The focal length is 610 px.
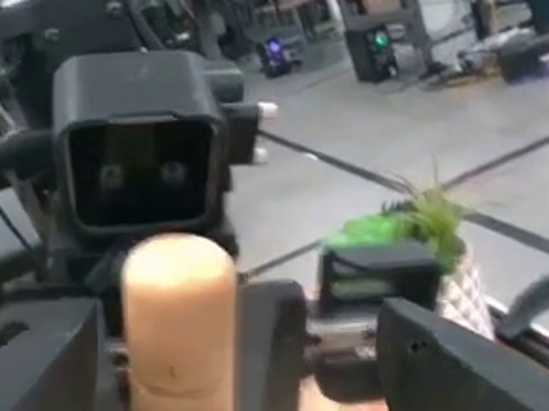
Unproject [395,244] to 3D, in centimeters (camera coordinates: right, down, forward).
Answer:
(3.8, 1.3, 20.5)

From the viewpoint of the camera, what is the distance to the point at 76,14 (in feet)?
0.696

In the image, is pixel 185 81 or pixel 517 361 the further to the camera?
pixel 185 81

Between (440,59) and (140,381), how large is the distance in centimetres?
547.5

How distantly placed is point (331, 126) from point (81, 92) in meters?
4.835

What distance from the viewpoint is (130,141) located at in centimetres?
16.7

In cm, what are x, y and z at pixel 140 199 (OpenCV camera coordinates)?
(-4.2, -0.2, 18.5)

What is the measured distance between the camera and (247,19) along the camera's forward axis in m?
6.442

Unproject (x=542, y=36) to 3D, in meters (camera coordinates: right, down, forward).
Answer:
(1.742, -1.118, 4.357)

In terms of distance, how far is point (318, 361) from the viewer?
21.0cm

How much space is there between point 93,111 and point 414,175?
3400mm

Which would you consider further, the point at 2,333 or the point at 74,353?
the point at 2,333

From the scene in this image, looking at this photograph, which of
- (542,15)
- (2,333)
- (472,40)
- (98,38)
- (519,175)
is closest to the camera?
(2,333)

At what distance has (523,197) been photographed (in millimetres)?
2844

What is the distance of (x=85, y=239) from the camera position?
0.186 m

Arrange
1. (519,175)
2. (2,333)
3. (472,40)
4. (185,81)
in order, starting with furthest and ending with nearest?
(472,40)
(519,175)
(185,81)
(2,333)

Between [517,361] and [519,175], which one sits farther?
[519,175]

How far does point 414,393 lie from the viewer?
0.095m

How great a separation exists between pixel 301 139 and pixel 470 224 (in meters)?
2.289

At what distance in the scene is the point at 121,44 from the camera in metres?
0.225

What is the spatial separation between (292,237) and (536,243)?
1200mm

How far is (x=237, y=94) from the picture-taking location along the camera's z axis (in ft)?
0.607

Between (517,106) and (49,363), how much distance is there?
4.181 m
